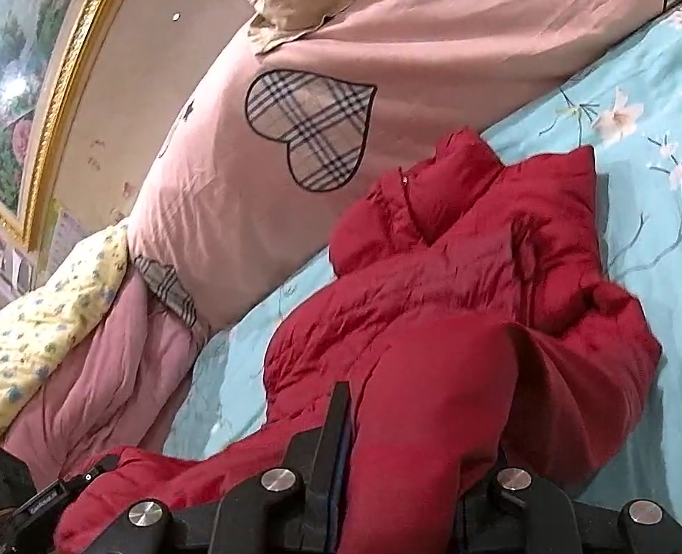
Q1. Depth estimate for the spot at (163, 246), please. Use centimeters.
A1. 86.6cm

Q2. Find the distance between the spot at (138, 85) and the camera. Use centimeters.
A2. 88.8cm

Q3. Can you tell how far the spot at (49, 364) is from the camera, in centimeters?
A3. 72.3cm

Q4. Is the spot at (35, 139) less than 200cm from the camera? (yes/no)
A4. yes

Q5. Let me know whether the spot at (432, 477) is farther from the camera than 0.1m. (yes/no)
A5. no

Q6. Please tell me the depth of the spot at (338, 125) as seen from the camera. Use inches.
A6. 23.8in

